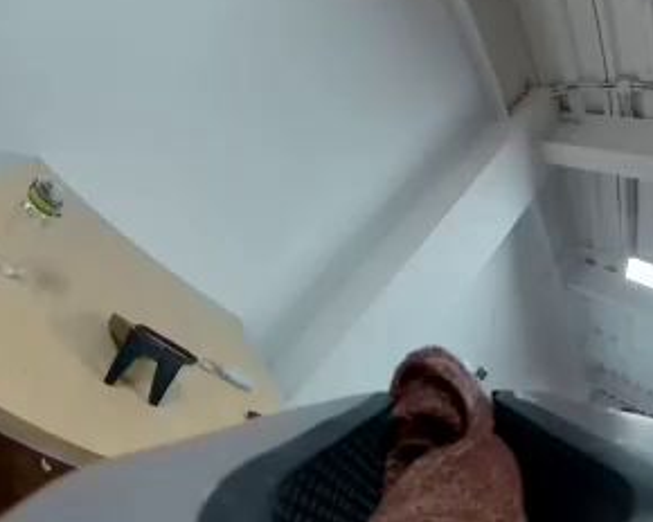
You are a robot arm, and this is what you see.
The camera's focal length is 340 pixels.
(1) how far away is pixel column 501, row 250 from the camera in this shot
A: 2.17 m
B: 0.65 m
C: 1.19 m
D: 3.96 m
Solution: A
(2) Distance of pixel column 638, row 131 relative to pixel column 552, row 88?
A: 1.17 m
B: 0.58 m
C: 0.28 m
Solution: B
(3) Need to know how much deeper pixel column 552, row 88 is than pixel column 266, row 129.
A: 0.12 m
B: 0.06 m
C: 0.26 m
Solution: C
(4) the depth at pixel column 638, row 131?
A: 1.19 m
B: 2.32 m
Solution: A
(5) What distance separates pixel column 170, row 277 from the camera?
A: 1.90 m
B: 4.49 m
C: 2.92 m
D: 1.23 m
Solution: D
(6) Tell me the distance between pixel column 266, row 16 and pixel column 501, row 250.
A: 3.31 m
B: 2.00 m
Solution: B
